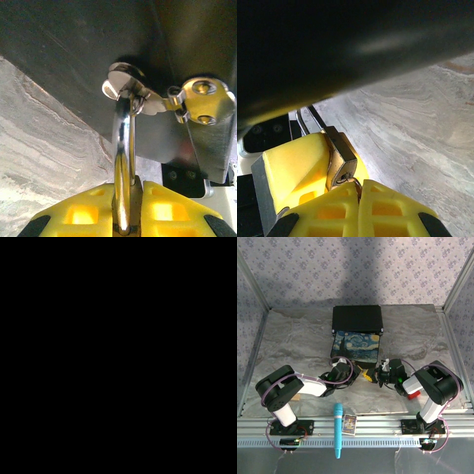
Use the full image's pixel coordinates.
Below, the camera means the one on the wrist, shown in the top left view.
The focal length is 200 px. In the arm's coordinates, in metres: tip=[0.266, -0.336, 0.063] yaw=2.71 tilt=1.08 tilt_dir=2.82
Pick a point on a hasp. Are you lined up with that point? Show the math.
Hasp: at (145, 98)
Spot straight below the gripper: (55, 168)
Error right in the image ≈ -0.004 m
Error up in the image ≈ 0.049 m
Image right, in the arm's axes = (cos(yaw), sin(yaw)) = (cos(2.71), sin(2.71)) = (-0.908, 0.418)
Image up, in the arm's axes = (-sin(yaw), cos(yaw)) = (-0.418, -0.908)
Move = error right × image right + error up × image up = -0.004 × (-0.908, 0.418) + 0.049 × (-0.418, -0.908) = (-0.017, -0.046) m
New position = tip + move = (0.266, -0.336) + (-0.017, -0.046) = (0.249, -0.382) m
Distance to move = √((-0.017)² + (-0.046)²) = 0.049 m
Lined up (within 0.02 m)? 0.049 ≥ 0.02, so no
